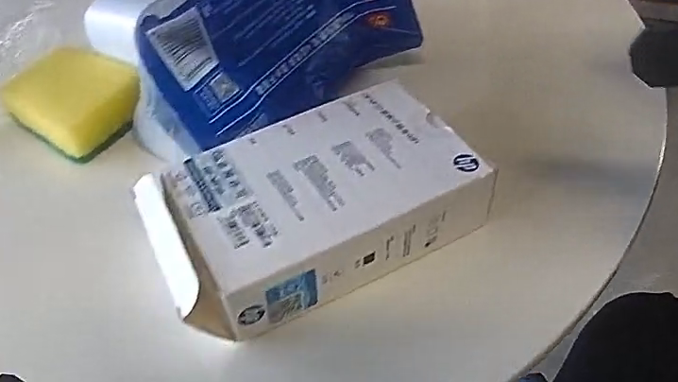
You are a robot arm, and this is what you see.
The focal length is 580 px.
1. Counting pixel columns from the left edge, does the yellow sponge sit in a lower-numbered column than the blue packet at (280,33)? Return JSON.
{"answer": "yes"}
2. If the blue packet at (280,33) and the yellow sponge got mixed up and traded places, where would the blue packet at (280,33) sit relative to the yellow sponge afterward, right or left? Return JSON.
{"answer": "left"}
3. If you pan a magnifier downward starting at the photo's top edge, which of the blue packet at (280,33) or the yellow sponge does it pass over first? Return JSON.
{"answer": "the blue packet"}
4. If you crop this photo from the top edge downward, is the yellow sponge the last of the two to be cut away, compared with the blue packet at (280,33)? Return JSON.
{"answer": "yes"}
